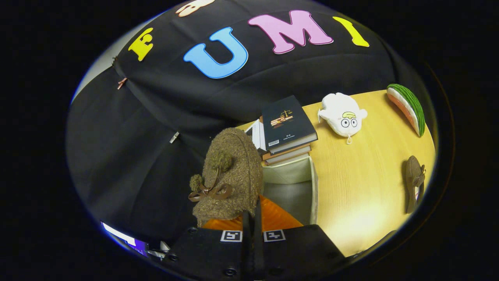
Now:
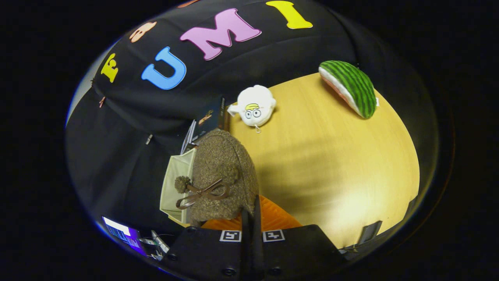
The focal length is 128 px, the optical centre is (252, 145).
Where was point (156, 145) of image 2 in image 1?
[181, 145]
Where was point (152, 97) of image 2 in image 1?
[190, 86]
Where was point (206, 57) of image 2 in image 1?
[276, 50]
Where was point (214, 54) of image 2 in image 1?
[285, 49]
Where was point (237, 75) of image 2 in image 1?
[304, 77]
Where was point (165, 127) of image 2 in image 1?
[198, 125]
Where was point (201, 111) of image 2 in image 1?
[268, 110]
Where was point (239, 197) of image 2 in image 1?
on the gripper
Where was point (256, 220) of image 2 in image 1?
on the gripper
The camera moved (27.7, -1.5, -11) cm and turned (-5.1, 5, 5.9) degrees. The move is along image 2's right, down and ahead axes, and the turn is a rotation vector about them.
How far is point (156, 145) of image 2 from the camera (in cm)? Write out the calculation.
In image 1: (181, 145)
Lens distortion: too large to triangulate
Estimated depth ~ 99.9 cm
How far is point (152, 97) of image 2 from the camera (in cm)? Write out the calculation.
In image 1: (190, 86)
Lens distortion: too large to triangulate
Estimated depth ~ 67.0 cm
